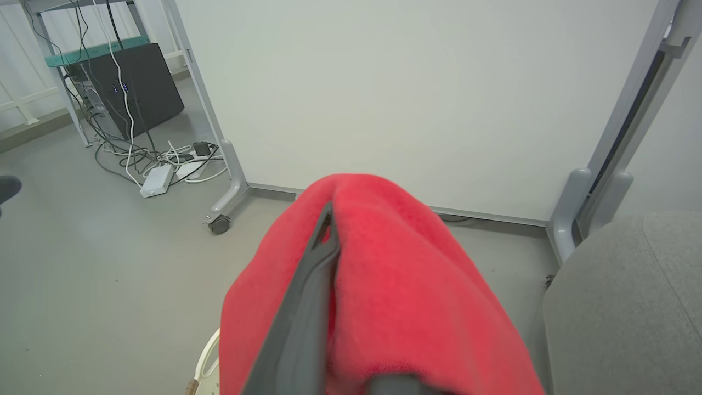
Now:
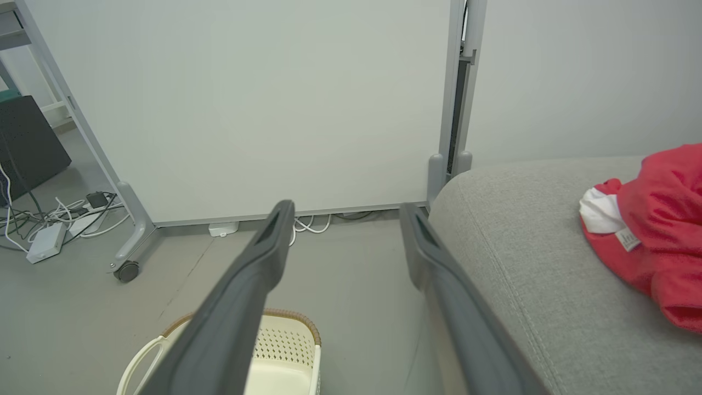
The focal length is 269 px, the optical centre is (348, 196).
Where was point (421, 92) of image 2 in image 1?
[588, 85]
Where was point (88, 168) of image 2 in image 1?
[197, 116]
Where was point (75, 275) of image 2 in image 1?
[176, 216]
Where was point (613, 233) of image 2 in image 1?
out of view
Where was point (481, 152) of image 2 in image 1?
[647, 175]
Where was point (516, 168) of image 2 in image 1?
out of view
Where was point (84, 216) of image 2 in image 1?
[189, 162]
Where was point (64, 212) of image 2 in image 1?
[174, 155]
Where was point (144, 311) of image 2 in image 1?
[229, 268]
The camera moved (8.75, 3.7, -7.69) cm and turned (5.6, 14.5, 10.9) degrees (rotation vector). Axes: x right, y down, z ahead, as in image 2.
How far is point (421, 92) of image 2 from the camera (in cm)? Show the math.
Same point in image 1: (588, 85)
Lens distortion: too large to triangulate
Depth by eye: about 66.4 cm
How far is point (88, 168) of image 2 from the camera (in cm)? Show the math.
Same point in image 1: (197, 116)
Lens distortion: too large to triangulate
Depth by eye: about 165.5 cm
